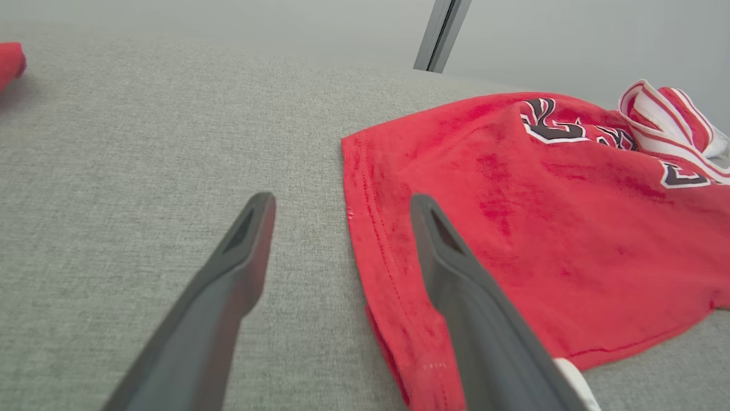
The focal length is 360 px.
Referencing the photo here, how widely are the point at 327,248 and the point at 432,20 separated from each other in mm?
623

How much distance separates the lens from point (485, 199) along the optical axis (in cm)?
20.8

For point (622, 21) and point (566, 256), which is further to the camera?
point (622, 21)

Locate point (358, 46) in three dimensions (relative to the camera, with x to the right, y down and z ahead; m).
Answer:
(-0.013, -0.304, 0.669)

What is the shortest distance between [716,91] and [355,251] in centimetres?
105.2

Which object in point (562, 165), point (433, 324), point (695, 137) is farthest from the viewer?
point (695, 137)

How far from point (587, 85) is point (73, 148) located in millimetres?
902

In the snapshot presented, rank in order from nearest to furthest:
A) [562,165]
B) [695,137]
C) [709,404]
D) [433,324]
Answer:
[433,324]
[709,404]
[562,165]
[695,137]

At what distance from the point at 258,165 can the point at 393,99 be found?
0.157 metres

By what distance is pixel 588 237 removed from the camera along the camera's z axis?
20.6 cm

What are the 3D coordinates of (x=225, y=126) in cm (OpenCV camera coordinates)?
(-9.3, -5.3, 23.5)

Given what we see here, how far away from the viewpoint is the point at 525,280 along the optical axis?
189mm

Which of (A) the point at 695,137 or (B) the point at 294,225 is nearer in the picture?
(B) the point at 294,225

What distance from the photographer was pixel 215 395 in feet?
0.218

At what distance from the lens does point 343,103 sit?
0.967ft

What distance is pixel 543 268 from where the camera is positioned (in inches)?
7.65

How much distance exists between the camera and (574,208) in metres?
0.208

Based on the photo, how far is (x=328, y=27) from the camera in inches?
25.22

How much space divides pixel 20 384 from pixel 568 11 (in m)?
0.858

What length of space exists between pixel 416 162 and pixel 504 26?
60.3cm

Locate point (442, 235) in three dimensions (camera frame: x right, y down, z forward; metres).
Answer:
(0.020, 0.007, 0.092)

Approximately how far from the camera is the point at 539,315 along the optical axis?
0.572 ft

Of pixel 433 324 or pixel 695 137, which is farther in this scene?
pixel 695 137
